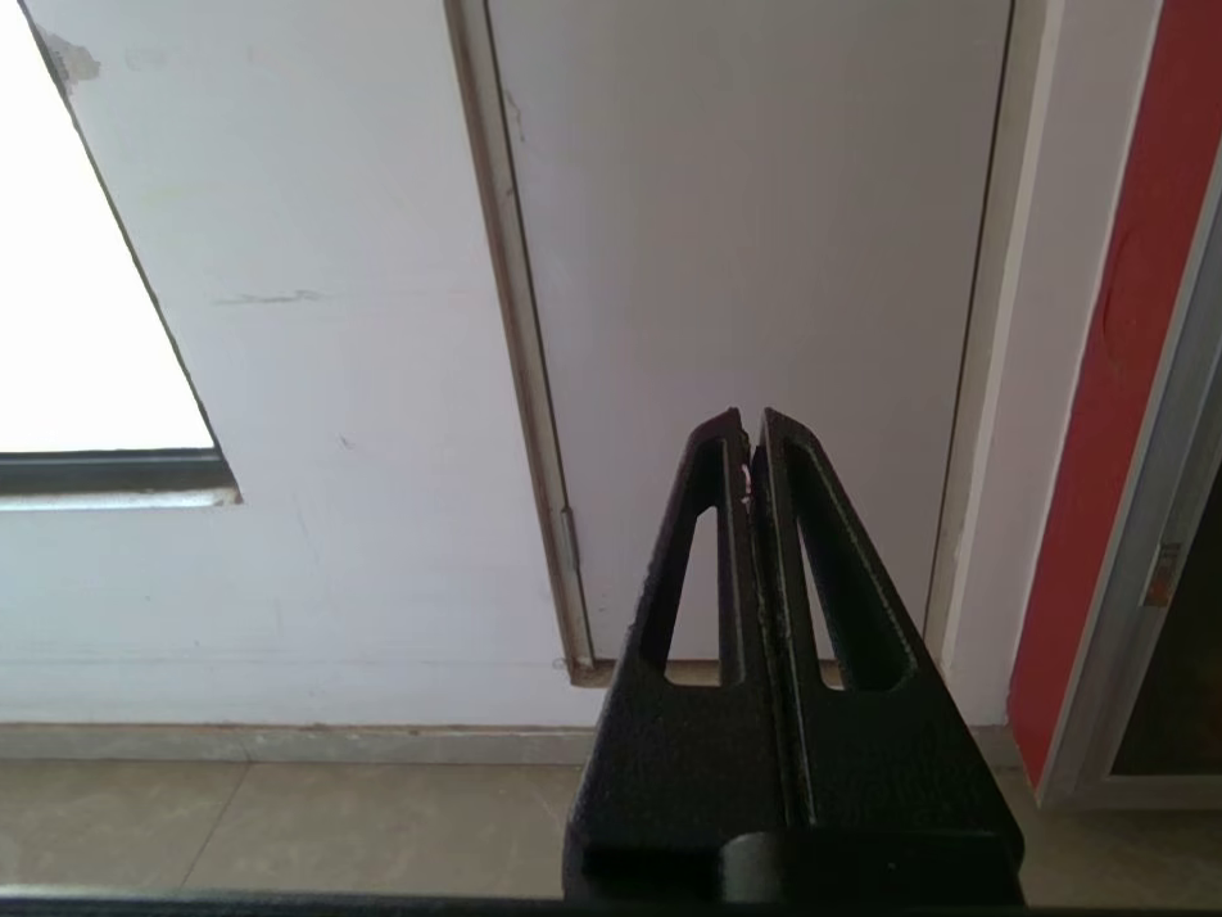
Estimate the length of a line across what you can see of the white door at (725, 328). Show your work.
Actual size ≈ 49.9 cm
Edges: (541, 328), (964, 328)
Size in pixels = 964 − 541 = 423 px
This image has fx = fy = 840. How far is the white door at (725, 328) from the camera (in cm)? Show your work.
Depth = focal length × actual size ÷ size in pixels = 840 × 49.9 ÷ 423 = 99.1 cm
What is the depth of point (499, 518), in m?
1.142
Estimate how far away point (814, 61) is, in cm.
82.5
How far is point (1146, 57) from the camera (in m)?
0.767
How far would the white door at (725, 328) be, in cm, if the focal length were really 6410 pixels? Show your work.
Depth = focal length × actual size ÷ size in pixels = 6410 × 49.9 ÷ 423 = 756.2 cm
